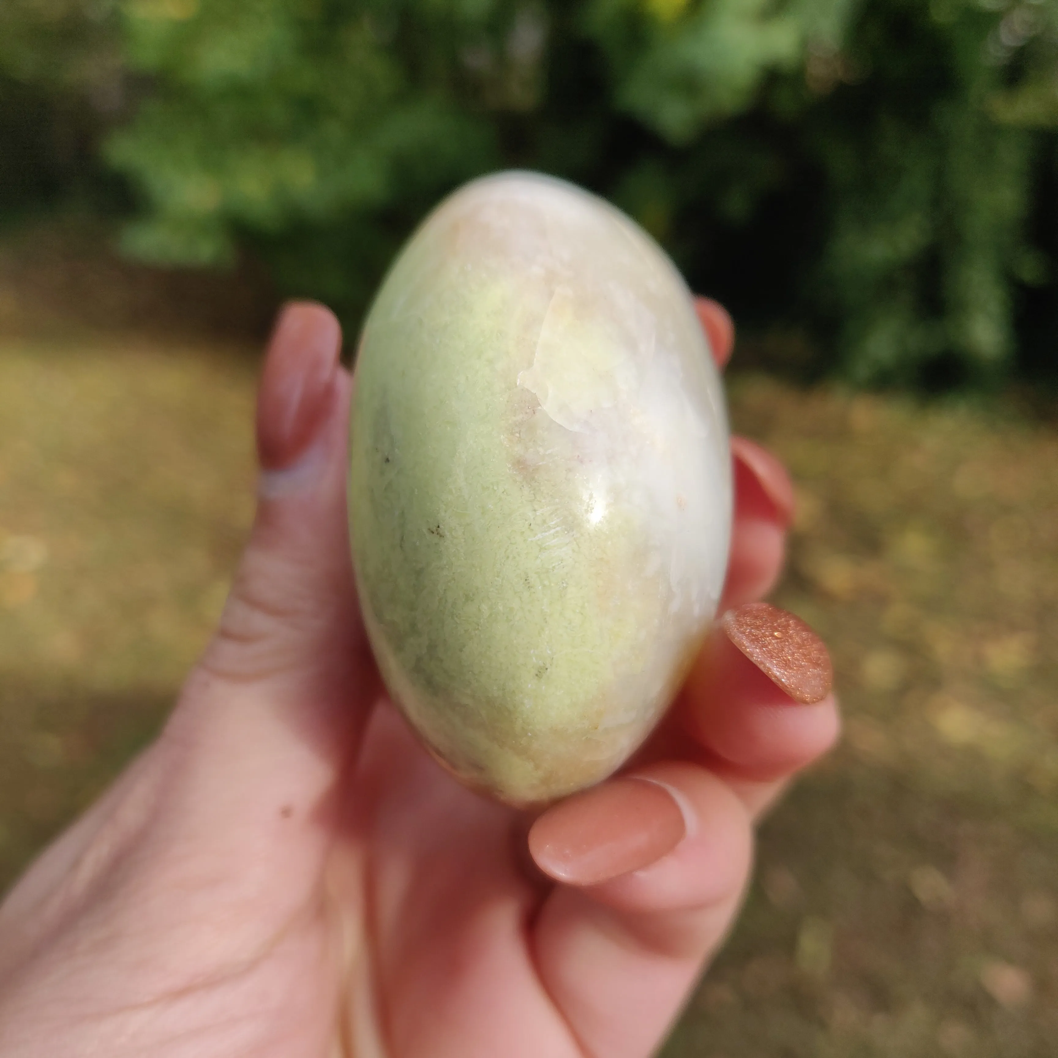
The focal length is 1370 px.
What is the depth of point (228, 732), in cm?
16.5
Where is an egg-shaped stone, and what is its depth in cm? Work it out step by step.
Position in the image: (535, 486)
Endpoints: (531, 177), (535, 803)
Apparent span = √((535 − 531)² + (803 − 177)²) = 626 px
Physical span ≈ 6.5 cm
Distance from the camera = focal length × physical span ÷ apparent span = 1370 × 6.5 ÷ 626 = 14.2 cm
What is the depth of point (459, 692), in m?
0.141
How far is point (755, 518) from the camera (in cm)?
19.1
